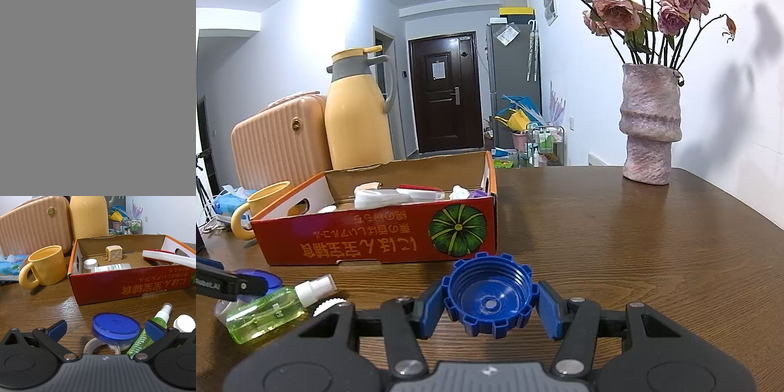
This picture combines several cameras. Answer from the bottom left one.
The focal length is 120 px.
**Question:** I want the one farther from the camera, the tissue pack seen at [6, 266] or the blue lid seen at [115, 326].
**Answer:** the tissue pack

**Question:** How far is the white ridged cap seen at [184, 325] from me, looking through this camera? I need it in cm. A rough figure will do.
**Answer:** 16 cm

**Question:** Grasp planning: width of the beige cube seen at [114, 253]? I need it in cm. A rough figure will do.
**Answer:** 5 cm

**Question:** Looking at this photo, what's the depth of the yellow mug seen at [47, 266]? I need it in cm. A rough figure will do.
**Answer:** 26 cm

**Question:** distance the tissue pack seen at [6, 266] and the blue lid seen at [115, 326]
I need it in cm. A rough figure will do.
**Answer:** 36 cm

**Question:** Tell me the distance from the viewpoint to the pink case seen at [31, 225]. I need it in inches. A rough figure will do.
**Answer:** 12 in

